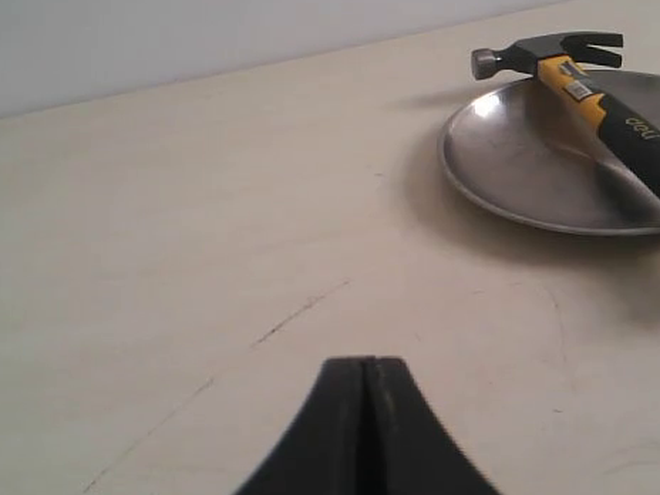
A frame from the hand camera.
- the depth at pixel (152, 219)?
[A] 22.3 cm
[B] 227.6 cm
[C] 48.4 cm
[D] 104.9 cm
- C
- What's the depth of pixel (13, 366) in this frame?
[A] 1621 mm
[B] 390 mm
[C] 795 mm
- B
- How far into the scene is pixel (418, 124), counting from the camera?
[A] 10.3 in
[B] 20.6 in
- B
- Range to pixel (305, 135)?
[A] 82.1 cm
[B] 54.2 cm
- B
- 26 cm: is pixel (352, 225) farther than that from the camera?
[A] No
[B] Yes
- B
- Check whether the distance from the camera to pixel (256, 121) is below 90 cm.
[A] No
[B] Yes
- B
